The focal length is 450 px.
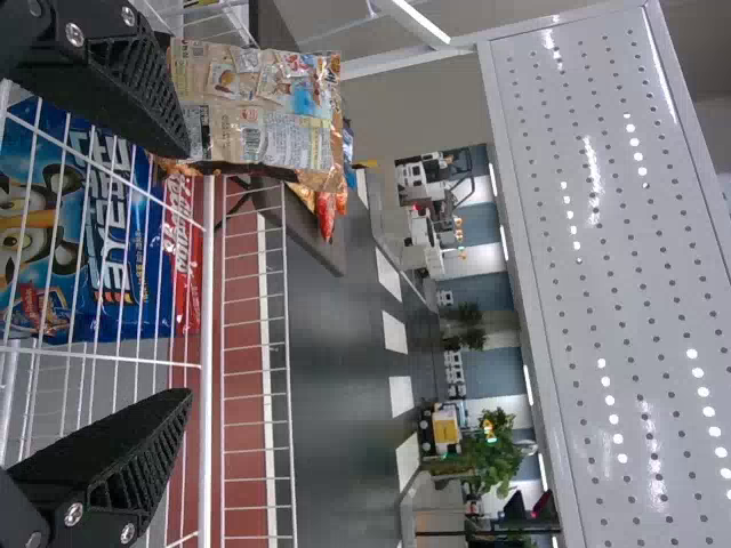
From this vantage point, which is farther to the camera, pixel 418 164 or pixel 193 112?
pixel 418 164

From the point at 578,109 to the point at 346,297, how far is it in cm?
433.0

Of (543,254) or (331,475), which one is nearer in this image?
(543,254)

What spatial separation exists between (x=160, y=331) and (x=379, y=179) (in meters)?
6.405

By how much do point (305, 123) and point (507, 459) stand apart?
24.525 ft

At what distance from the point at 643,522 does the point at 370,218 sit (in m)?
6.037

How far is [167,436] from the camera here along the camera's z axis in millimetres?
131

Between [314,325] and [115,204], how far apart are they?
3.381 m

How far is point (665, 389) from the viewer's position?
38.3 cm

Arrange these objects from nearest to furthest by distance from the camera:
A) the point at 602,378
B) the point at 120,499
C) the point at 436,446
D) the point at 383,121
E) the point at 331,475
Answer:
the point at 120,499, the point at 602,378, the point at 383,121, the point at 331,475, the point at 436,446

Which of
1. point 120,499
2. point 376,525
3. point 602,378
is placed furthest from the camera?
point 376,525

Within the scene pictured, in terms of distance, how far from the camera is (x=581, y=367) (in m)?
0.403

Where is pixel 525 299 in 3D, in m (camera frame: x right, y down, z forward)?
(0.148, 0.027, 0.428)

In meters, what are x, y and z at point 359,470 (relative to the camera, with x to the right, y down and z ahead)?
(-0.109, 1.908, 4.273)

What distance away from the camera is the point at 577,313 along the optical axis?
415mm

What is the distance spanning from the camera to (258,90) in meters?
0.474

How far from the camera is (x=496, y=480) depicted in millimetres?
6764

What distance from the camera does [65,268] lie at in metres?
0.431

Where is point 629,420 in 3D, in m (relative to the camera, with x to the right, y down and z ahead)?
(0.223, 0.129, 0.383)

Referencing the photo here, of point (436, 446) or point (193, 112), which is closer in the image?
point (193, 112)

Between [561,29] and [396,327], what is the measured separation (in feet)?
20.934

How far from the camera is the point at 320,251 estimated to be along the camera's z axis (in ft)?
4.998

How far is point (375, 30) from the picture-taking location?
187.8 centimetres
